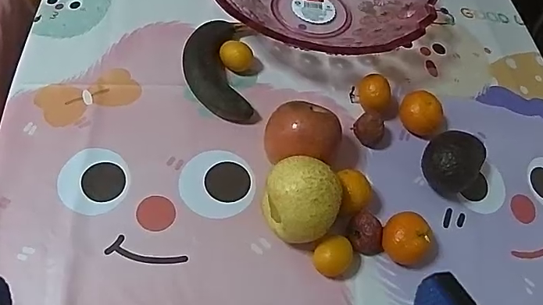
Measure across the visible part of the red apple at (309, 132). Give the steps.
Actual span: about 6.7 cm
Edges: (264, 132), (341, 132)
Span in pixels = 341 - 264 = 77 px
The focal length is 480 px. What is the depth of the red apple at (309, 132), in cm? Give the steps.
Distance = focal length * actual span / span in pixels = 480 * 6.7 / 77 = 41.8 cm
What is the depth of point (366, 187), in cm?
39.5
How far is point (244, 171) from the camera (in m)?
0.44
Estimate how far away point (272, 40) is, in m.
0.53
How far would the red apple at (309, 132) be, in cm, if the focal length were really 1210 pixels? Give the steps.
Distance = focal length * actual span / span in pixels = 1210 * 6.7 / 77 = 105.3 cm
